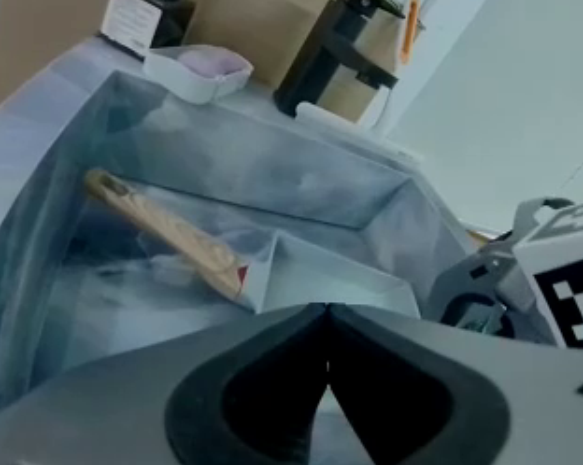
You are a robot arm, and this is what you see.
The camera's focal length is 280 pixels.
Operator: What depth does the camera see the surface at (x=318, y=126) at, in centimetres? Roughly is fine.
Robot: The surface at (x=318, y=126) lies at roughly 33 centimetres from the camera.
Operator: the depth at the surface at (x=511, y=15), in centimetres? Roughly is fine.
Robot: From the lens, the surface at (x=511, y=15) is about 40 centimetres away.
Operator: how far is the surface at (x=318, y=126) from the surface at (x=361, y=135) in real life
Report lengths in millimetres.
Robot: distance from the surface at (x=361, y=135) to the surface at (x=318, y=126) is roughly 68 millimetres
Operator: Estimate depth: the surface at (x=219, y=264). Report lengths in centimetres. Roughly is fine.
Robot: In this image, the depth of the surface at (x=219, y=264) is roughly 25 centimetres.
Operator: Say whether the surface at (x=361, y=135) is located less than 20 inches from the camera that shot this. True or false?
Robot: True
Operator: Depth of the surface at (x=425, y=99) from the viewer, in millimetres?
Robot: The surface at (x=425, y=99) is at a depth of 536 millimetres.
